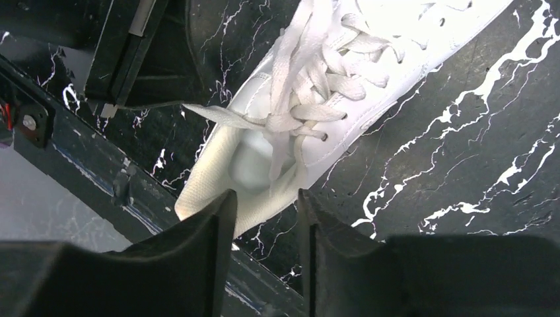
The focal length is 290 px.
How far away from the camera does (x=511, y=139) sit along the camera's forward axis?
0.684 ft

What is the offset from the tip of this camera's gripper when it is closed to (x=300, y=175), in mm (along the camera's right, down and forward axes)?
(20, -9, 25)

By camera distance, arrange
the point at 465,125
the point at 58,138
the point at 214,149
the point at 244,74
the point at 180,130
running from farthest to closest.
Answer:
1. the point at 58,138
2. the point at 180,130
3. the point at 244,74
4. the point at 465,125
5. the point at 214,149

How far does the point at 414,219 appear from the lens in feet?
0.835

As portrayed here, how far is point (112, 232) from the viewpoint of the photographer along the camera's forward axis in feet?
1.334

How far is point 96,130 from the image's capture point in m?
0.344

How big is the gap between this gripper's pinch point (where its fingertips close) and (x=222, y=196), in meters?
0.027

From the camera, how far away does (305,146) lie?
161mm

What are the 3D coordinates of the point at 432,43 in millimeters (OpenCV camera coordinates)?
(73, -57, 136)

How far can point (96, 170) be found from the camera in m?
0.370

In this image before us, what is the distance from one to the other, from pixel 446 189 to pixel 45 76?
0.448 m

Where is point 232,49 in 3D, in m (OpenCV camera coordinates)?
(-0.043, -0.099, 0.252)

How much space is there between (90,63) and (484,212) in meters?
0.290

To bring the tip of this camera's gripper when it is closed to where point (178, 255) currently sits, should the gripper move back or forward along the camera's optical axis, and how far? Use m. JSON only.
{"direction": "back", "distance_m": 0.085}

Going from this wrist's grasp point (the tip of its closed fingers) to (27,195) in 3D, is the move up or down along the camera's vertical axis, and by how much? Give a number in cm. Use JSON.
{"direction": "down", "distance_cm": 3.5}

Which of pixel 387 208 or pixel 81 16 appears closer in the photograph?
pixel 81 16

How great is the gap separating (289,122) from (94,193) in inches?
14.01

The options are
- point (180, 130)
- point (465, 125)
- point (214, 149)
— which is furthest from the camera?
point (180, 130)

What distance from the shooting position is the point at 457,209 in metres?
0.239

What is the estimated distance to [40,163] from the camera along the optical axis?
0.403m

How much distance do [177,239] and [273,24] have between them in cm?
20.5

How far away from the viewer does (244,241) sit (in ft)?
1.083

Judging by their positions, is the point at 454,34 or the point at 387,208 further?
the point at 387,208

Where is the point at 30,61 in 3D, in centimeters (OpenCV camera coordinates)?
(-29.6, -11.9, 33.6)

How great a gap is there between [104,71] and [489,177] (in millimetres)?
269

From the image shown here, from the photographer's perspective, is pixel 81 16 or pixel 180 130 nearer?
pixel 81 16

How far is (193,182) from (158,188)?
0.173 metres
